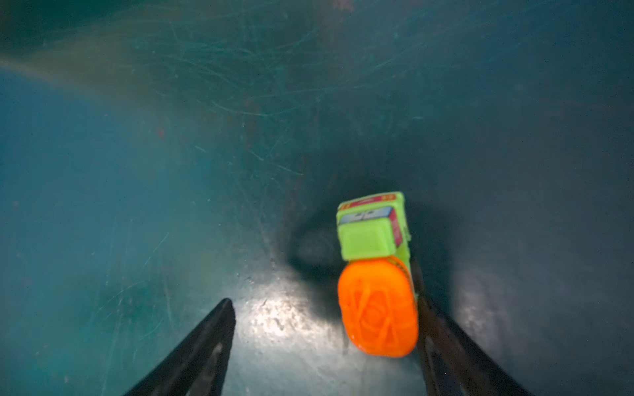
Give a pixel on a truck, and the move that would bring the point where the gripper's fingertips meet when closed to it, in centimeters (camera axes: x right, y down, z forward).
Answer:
(372, 240), offset (2.0, -3.1, -1.7)

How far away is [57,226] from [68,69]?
116 millimetres

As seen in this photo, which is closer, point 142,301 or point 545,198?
point 545,198

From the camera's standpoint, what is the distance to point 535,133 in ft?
0.30

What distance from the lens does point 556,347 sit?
8.9 centimetres

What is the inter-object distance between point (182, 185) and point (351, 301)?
0.402ft

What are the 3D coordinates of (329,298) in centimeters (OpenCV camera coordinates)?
(0.5, 5.6, 11.4)

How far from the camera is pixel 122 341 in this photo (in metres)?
0.15

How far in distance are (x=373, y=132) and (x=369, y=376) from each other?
11.1 centimetres

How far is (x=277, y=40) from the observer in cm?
12.6

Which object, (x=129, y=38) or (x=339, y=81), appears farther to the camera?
(x=129, y=38)

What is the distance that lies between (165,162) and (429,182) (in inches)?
6.22

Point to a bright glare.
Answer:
(274, 318)

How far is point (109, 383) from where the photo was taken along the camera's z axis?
6.06 inches

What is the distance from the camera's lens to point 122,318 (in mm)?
152

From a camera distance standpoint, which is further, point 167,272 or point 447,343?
point 167,272

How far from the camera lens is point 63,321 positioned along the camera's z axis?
168 millimetres

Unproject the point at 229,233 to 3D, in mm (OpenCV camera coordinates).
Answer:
(-53, 28, 131)

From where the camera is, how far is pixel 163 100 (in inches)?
5.81
